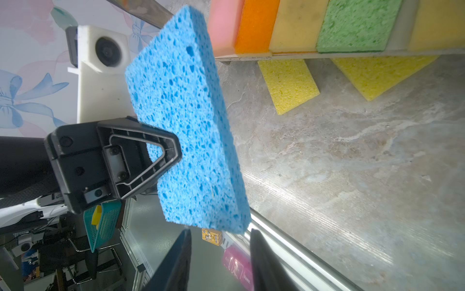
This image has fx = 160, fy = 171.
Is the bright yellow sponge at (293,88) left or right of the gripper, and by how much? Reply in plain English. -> 13.0 centimeters to the right, approximately.
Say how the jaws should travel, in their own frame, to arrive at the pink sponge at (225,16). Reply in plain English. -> Shift 0.2 centimeters to the right, 15.3 centimeters up and 31.0 centimeters forward.
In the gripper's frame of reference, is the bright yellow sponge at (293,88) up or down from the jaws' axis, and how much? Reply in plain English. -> 4.1 centimeters up in the tool frame.
